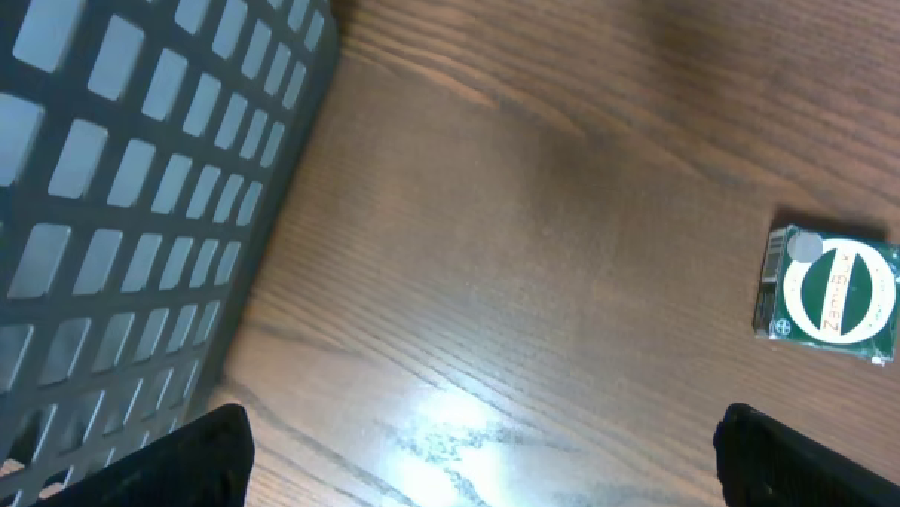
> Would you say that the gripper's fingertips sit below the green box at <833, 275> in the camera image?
yes
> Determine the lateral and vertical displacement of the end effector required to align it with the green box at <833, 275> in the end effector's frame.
right by 19.2 centimeters / down by 4.7 centimeters
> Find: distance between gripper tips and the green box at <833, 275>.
25.3 centimeters
